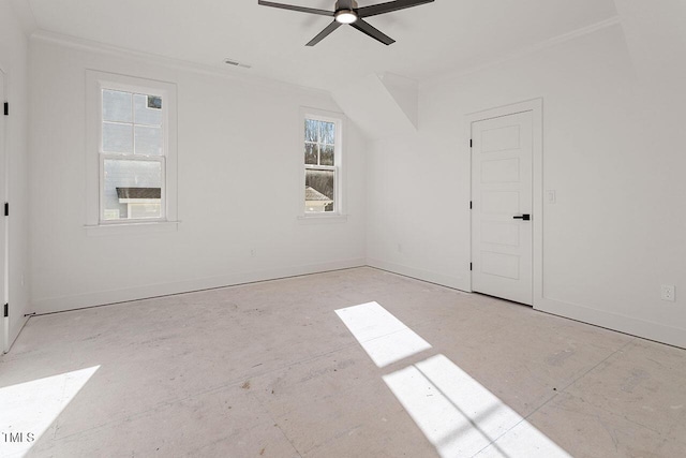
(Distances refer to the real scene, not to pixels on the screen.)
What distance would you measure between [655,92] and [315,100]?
12.9 feet

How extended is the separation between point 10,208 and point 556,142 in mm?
4831

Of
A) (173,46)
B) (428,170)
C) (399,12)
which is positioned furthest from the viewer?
(428,170)

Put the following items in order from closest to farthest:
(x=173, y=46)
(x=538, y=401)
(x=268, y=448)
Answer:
1. (x=268, y=448)
2. (x=538, y=401)
3. (x=173, y=46)

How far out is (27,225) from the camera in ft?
11.1

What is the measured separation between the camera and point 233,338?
2.95 m

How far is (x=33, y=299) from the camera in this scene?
11.5 feet

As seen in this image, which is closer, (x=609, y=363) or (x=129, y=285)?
(x=609, y=363)

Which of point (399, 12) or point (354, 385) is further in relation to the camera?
point (399, 12)

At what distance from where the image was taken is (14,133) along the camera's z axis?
2.92 metres

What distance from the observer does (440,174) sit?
4.73 meters

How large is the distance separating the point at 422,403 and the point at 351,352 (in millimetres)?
784

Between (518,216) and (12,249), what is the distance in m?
4.70

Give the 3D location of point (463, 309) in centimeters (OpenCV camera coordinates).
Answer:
(126, 84, 371)

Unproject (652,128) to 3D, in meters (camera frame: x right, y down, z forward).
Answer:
(2.54, -0.83, 2.90)

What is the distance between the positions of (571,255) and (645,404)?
5.57ft

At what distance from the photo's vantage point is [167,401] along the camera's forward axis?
2027mm

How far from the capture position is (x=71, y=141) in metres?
3.61

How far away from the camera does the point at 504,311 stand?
3650 millimetres

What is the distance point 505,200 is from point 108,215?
4.42 meters

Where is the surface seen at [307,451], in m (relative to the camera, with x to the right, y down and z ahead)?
(-0.17, 1.03, 1.63)

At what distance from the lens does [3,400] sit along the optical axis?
2.03 metres
